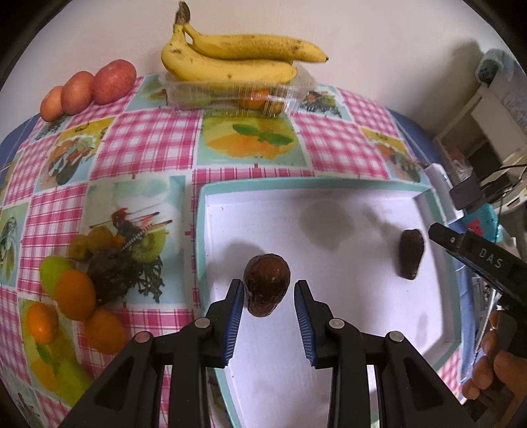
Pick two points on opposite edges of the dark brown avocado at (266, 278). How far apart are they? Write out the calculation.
Real span ~ 4.2 cm
Endpoints: (264, 253), (271, 313)
Apparent span = sqrt((271 - 264)**2 + (313 - 253)**2) = 60 px
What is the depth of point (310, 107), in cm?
27.2
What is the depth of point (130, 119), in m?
0.19
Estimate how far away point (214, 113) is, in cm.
21.7
